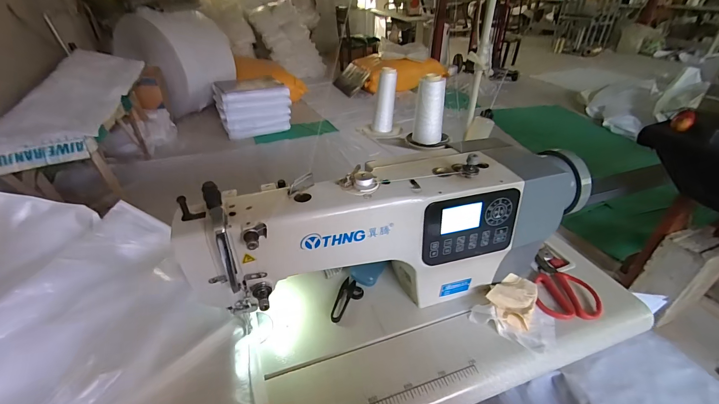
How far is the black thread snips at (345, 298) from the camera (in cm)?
55.1
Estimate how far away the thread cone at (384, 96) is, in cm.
89.5
